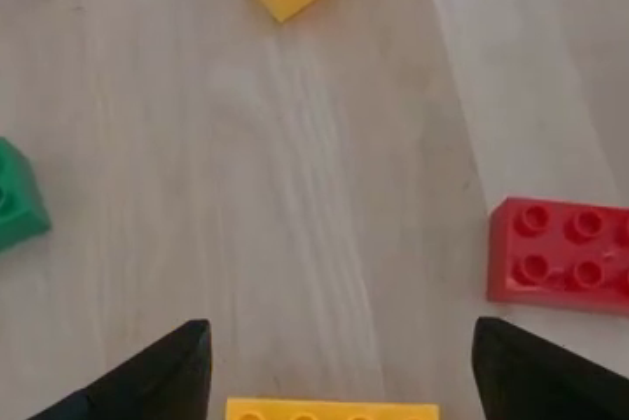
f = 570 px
Question: If the gripper moved sideways into the red block seen at (598, 256), which side of the gripper, left or right, would trail behind the contact, as the camera sees it?
Answer: left

Question: Would a small pan to the right move the red block seen at (598, 256) closer to the edge of the picture?
Answer: no

